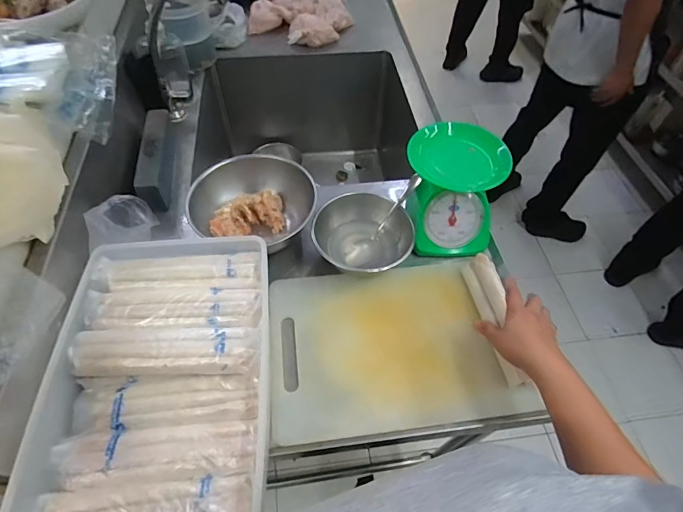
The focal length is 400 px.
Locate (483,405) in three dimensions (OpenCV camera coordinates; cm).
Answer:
(20.3, 21.5, 57.3)

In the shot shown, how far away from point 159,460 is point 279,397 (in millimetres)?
166

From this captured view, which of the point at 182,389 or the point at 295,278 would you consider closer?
the point at 182,389

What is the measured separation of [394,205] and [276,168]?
9.40 inches

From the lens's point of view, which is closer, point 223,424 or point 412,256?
point 223,424

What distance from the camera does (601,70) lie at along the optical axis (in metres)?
1.29

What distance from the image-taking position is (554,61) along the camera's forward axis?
145.7cm

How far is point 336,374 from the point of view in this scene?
1.958 feet

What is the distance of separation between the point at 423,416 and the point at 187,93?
82.7cm

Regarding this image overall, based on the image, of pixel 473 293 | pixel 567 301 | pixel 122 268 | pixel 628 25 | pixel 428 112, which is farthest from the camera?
pixel 567 301

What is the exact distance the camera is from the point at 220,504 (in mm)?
438

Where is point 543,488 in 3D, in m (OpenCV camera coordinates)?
(0.124, 0.143, 0.245)

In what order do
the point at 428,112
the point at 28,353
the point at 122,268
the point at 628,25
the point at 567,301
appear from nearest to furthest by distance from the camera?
1. the point at 28,353
2. the point at 122,268
3. the point at 428,112
4. the point at 628,25
5. the point at 567,301

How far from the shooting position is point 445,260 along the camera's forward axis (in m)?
0.72

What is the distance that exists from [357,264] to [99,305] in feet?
1.31

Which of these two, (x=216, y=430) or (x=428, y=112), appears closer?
(x=216, y=430)

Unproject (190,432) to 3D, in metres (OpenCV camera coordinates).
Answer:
(-0.181, 0.212, 0.481)

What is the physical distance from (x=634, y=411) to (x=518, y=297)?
1302 mm

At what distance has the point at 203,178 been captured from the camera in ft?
2.30

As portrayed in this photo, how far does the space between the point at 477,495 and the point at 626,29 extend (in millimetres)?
1409

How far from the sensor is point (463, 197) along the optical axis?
697 mm

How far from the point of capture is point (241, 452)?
0.47 metres

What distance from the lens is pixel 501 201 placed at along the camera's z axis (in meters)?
1.97
